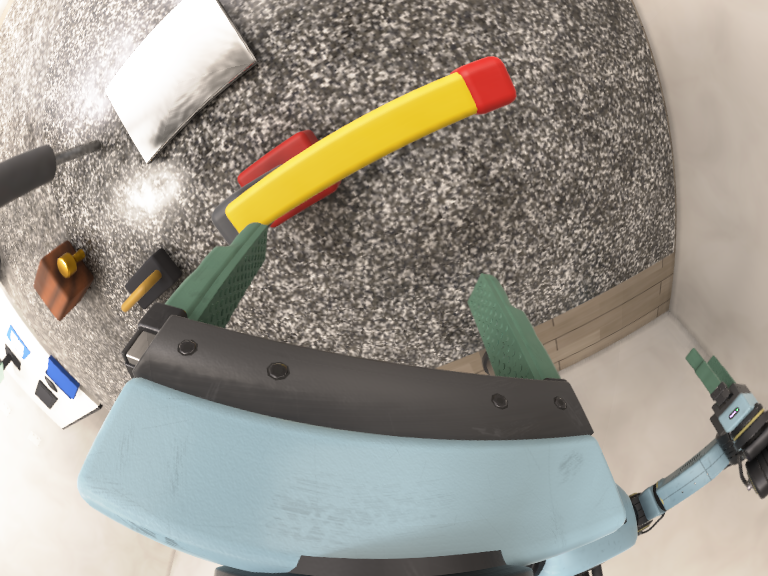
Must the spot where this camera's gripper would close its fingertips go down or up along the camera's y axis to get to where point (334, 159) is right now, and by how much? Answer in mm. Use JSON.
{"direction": "up", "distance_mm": 69}

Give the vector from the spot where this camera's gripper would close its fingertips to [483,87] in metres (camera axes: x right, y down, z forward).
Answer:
(0.065, -0.110, -0.002)

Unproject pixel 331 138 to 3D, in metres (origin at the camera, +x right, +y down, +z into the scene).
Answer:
(-0.032, -0.092, 0.170)

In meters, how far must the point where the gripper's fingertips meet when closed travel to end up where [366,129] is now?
0.086

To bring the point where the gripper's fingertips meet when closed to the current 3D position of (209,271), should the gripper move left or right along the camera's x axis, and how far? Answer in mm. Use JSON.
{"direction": "left", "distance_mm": 57}

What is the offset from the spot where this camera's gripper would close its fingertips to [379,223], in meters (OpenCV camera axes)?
(-0.001, -0.073, 0.241)

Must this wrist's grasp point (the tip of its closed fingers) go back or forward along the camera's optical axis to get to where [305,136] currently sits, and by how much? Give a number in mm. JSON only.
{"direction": "forward", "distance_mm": 136}

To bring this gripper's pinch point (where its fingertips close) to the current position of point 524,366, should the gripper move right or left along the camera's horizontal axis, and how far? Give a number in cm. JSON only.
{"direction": "right", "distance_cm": 5.7}

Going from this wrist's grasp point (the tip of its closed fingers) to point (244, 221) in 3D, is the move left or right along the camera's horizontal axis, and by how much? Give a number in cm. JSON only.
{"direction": "left", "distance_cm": 9.4}

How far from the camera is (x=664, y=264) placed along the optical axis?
1.371 meters

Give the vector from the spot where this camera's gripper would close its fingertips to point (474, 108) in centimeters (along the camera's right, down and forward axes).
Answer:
(6.1, -10.0, 0.8)

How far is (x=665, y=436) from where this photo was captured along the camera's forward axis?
1054 mm

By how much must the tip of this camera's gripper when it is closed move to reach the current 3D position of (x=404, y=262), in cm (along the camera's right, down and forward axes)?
(3.4, -2.4, 27.3)

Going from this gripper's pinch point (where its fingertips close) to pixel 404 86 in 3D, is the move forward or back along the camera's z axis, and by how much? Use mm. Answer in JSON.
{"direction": "forward", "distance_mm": 146}

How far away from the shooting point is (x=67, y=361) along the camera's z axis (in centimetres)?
60.0

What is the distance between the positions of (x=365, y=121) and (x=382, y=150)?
0.021 m

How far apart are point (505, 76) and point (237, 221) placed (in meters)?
0.205

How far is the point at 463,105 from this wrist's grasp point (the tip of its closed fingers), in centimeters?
11.4

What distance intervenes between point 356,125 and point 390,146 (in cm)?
2.5

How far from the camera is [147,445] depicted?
1.34 inches
